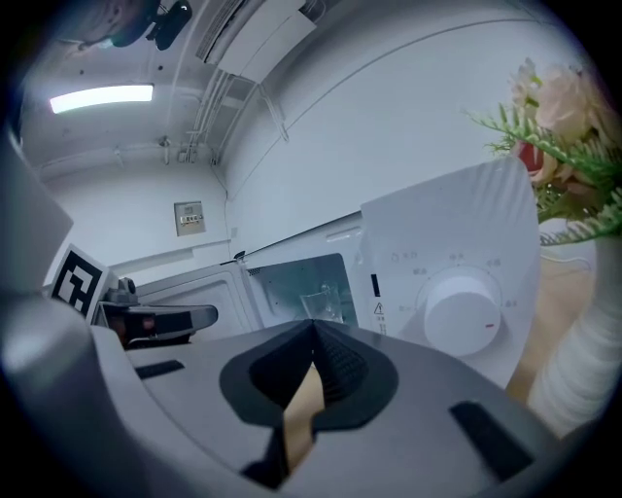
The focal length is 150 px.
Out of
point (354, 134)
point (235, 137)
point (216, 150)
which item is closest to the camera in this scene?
point (354, 134)

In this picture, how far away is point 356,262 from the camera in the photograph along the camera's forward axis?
0.14m

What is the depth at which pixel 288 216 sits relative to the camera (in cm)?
143.2

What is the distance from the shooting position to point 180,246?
6.111 feet

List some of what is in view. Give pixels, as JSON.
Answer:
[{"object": "clear cup", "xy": [322, 302]}]

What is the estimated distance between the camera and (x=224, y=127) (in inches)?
69.60

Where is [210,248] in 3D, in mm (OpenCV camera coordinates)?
(-1752, -5, 2209)

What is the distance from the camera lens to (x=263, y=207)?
167.6 cm

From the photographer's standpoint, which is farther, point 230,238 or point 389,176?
point 230,238

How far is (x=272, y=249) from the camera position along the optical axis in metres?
0.23

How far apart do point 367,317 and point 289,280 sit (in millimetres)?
340

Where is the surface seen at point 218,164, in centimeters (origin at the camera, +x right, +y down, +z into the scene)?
(-187.2, -165.7, 237.1)

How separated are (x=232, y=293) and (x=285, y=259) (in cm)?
21.3

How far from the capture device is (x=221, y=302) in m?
0.31

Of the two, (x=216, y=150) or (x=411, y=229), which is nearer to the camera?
(x=411, y=229)

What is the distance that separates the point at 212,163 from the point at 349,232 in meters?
3.38

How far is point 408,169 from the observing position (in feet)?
2.28

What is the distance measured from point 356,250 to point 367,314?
0.07 meters
